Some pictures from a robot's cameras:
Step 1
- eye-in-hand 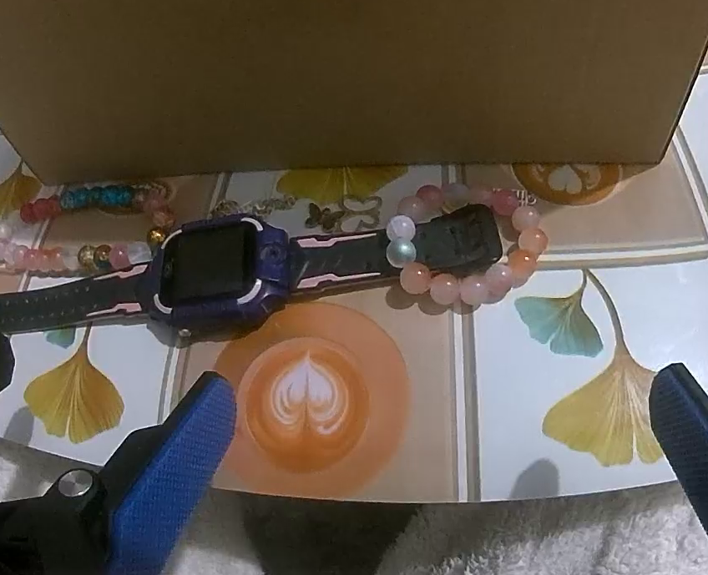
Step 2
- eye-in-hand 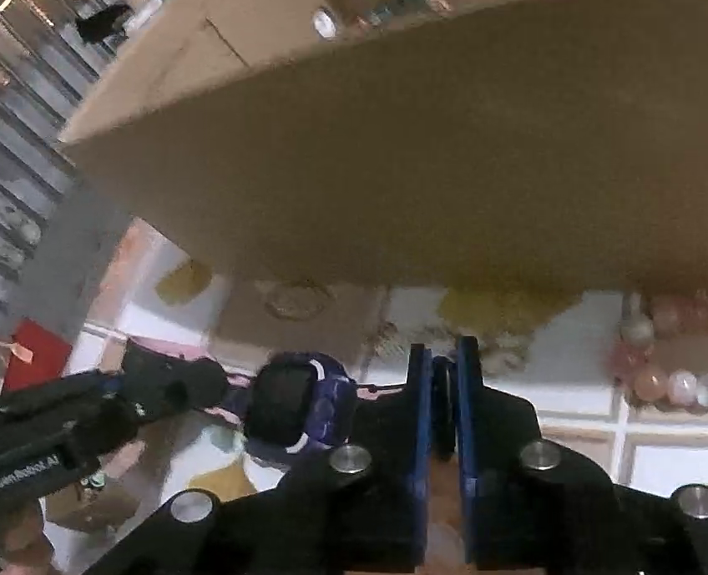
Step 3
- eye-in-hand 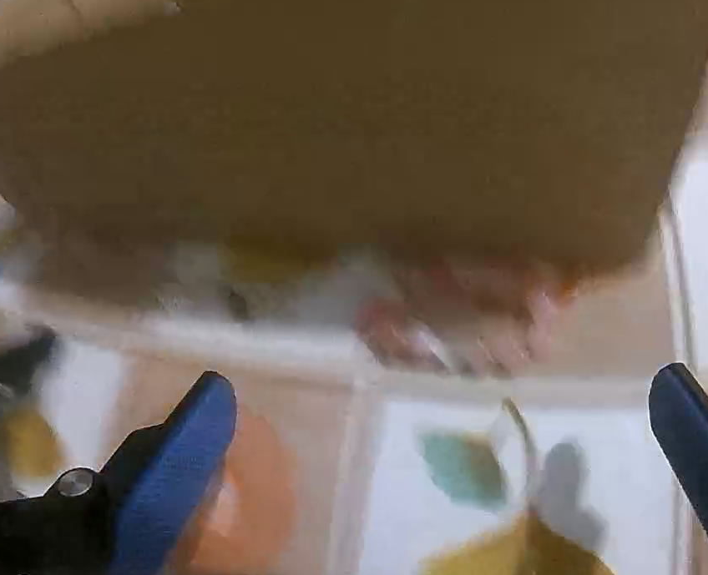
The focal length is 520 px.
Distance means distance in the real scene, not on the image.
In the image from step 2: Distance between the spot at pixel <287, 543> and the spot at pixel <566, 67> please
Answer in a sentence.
Measured in 3D, the distance from the spot at pixel <287, 543> to the spot at pixel <566, 67> is 0.088 m.
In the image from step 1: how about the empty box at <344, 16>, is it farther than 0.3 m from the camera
No
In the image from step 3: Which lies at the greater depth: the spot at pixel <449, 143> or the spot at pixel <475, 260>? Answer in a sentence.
Between the spot at pixel <475, 260> and the spot at pixel <449, 143>, the one that lies farther from the camera is the spot at pixel <475, 260>.
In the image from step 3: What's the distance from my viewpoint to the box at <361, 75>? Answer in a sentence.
The distance from the camera to the box at <361, 75> comes out to 0.099 m.
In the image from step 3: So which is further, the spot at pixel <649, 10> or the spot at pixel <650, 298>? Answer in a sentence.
Checking the spot at pixel <649, 10> against the spot at pixel <650, 298>, the farther from the camera turns out to be the spot at pixel <650, 298>.
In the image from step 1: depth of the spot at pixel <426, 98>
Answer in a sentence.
Relative to the camera, the spot at pixel <426, 98> sits at a depth of 0.165 m.
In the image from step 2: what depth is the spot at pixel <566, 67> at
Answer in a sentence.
Seen from the camera, the spot at pixel <566, 67> lies at a depth of 0.076 m.
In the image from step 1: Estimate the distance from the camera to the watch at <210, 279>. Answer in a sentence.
Looking through the camera, the watch at <210, 279> is about 0.174 m away.
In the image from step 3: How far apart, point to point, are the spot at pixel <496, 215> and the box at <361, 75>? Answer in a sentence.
The distance separating the spot at pixel <496, 215> and the box at <361, 75> is roughly 0.058 m.
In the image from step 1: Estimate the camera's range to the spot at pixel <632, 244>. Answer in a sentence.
The distance from the camera to the spot at pixel <632, 244> comes out to 0.166 m.
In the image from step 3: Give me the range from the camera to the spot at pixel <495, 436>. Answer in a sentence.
As far as I can tell, the spot at pixel <495, 436> is 0.138 m from the camera.
